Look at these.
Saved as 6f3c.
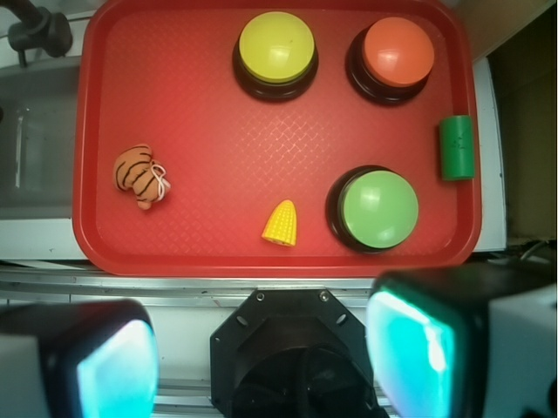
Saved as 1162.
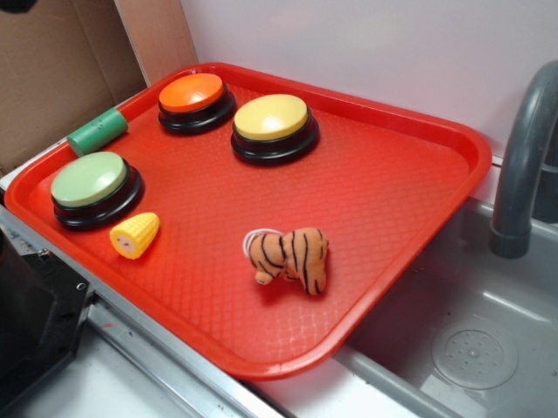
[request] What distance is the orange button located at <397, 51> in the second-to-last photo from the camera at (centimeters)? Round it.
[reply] 26 centimetres
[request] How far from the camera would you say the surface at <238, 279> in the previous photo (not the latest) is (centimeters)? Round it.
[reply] 28 centimetres
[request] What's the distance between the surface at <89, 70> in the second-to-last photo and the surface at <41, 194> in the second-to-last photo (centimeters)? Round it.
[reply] 14 centimetres
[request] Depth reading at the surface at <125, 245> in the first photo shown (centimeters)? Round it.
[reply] 28 centimetres
